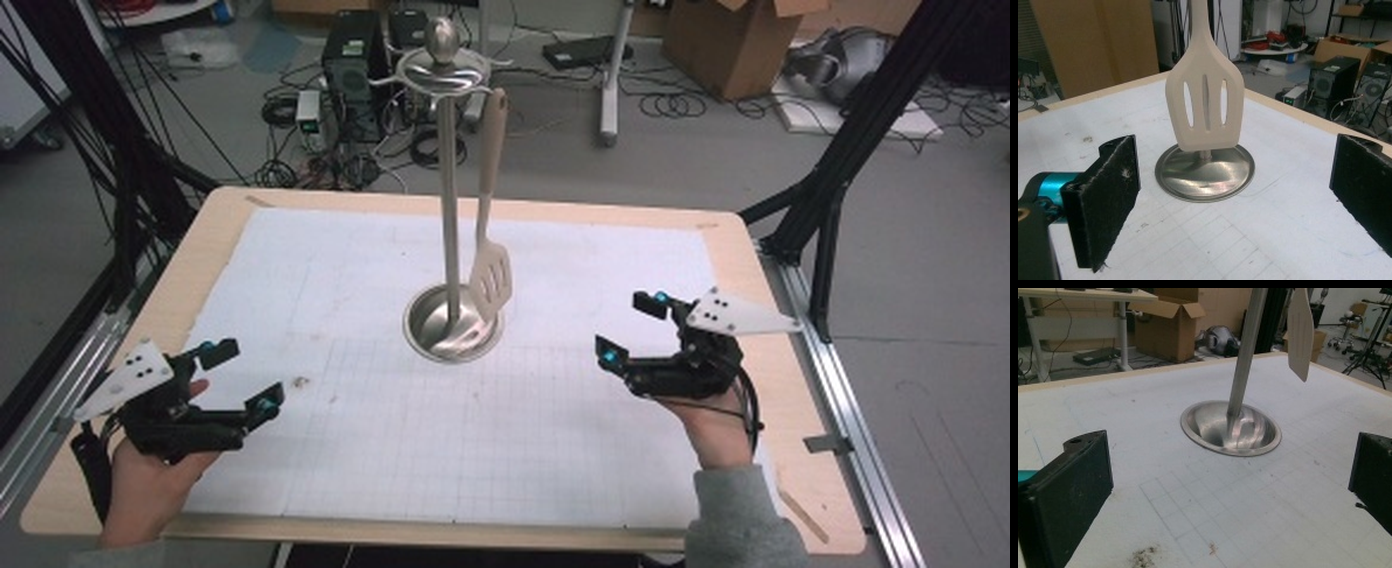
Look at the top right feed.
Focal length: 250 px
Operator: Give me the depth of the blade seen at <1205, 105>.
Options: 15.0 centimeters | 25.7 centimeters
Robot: 25.7 centimeters
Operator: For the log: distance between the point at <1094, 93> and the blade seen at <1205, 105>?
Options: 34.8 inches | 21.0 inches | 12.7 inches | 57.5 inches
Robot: 21.0 inches
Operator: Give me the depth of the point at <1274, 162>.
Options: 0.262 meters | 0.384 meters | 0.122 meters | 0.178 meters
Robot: 0.384 meters
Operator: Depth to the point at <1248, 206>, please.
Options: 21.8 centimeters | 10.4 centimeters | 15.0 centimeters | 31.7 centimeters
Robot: 31.7 centimeters
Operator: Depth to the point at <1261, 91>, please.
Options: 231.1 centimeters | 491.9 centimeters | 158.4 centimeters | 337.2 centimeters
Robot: 231.1 centimeters
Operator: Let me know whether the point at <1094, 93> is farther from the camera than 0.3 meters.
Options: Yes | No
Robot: Yes
